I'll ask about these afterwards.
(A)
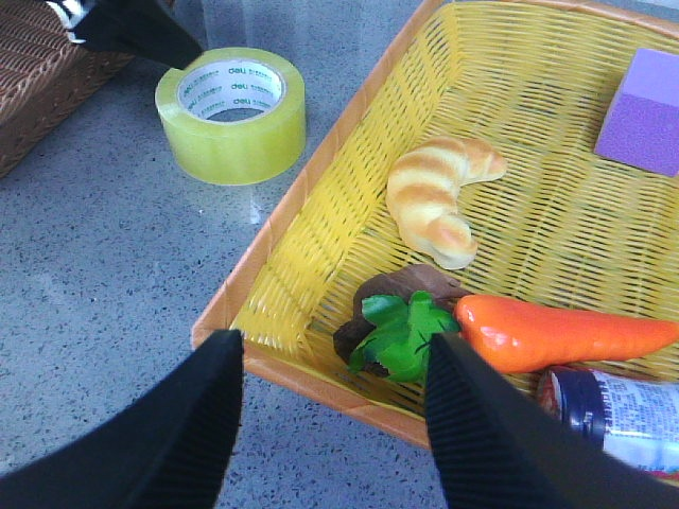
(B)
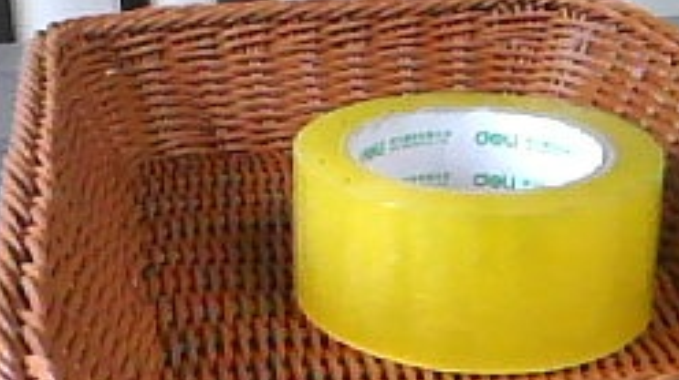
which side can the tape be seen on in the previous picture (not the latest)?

left

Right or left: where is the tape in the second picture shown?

right

